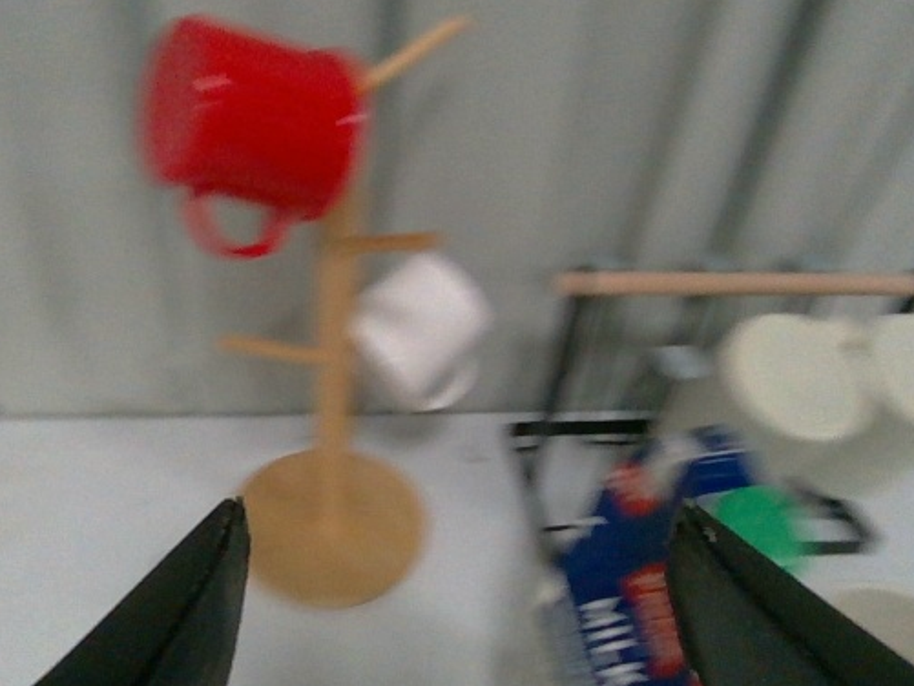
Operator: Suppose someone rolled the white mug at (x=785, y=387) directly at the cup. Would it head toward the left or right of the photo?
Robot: left
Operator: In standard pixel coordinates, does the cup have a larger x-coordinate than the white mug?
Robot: no
